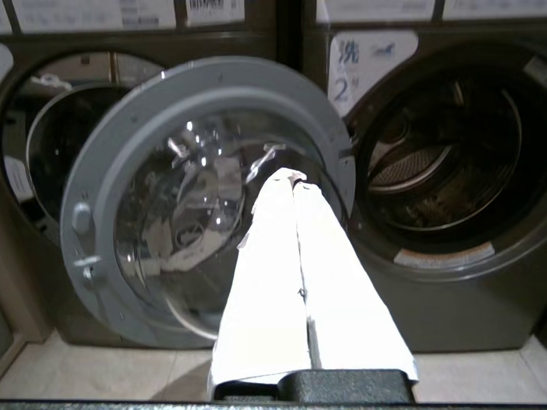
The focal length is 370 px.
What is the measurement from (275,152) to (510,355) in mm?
1000

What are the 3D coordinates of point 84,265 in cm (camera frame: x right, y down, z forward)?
(-29.3, 9.3, 55.6)

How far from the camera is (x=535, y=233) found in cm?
92.1

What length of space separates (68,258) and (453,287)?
897 mm

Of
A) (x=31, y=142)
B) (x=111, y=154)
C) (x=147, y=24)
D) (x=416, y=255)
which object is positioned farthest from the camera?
(x=416, y=255)

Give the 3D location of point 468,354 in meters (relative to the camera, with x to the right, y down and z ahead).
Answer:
(0.573, 0.443, 1.116)

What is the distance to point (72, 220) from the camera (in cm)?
52.1

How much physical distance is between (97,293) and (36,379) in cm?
75.0

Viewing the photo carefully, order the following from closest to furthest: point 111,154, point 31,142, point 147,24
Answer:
1. point 111,154
2. point 147,24
3. point 31,142

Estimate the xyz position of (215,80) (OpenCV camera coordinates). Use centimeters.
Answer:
(-8.7, -18.2, 54.1)

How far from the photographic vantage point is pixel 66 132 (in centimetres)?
77.0

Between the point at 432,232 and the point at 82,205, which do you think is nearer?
the point at 82,205

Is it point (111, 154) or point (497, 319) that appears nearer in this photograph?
point (111, 154)

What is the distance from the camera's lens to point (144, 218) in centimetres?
57.2

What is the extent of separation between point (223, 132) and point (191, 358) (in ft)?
2.673

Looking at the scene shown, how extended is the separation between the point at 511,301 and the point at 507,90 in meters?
0.554

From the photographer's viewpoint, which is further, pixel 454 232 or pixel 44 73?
pixel 454 232

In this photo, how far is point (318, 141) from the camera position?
680 millimetres

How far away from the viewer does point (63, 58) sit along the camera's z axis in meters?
0.682

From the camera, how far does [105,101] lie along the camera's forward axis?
732 mm

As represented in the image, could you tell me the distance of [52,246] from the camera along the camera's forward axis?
92.2 cm

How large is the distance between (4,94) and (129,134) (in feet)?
1.373

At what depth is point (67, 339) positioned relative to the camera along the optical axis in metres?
1.156
